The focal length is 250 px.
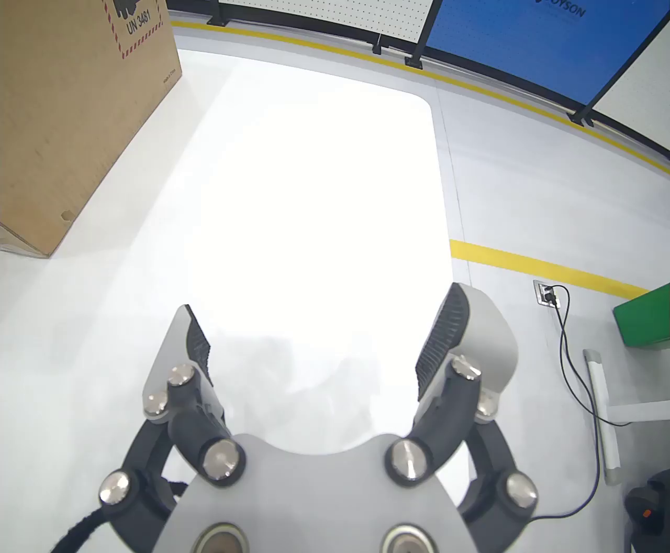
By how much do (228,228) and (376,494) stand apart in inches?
9.52

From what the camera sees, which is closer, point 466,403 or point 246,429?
point 466,403

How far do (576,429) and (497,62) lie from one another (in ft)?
7.67

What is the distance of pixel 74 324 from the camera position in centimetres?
19.6

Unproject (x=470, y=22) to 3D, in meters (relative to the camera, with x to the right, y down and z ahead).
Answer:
(0.979, -1.777, 1.513)

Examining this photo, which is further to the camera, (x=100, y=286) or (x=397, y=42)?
(x=397, y=42)

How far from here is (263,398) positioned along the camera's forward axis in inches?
7.55

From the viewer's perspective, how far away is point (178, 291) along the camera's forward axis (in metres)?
0.22

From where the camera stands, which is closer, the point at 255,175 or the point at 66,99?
the point at 66,99

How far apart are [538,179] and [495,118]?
0.59 meters

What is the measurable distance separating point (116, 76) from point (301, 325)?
29.7 cm

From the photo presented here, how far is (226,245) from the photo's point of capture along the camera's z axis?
239mm

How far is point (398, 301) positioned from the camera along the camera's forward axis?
0.776 feet

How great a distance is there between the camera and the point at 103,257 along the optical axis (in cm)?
22.0

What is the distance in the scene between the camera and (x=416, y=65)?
180.7 cm

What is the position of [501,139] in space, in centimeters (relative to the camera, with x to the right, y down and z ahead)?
(117.4, -96.4, 159.9)

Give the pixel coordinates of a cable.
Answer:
(565,336)

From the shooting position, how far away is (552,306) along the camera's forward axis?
1.05 m
